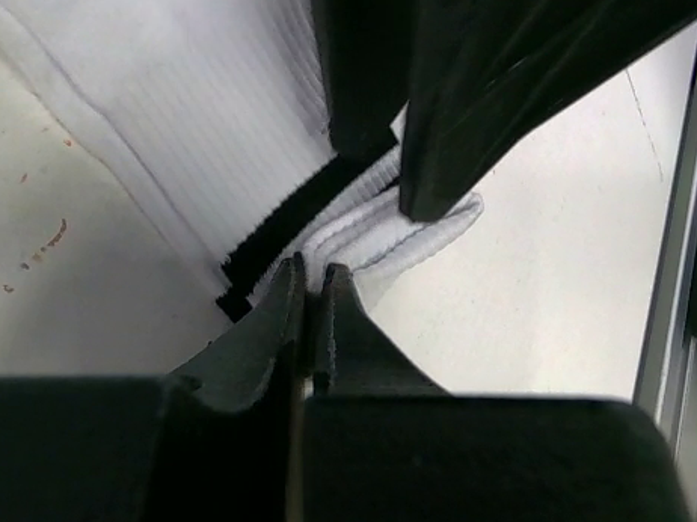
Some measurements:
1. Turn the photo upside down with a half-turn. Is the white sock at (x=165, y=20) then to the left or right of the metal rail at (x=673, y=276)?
Right
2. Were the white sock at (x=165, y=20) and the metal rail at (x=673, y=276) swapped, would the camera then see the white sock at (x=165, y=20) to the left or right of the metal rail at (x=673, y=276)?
Right
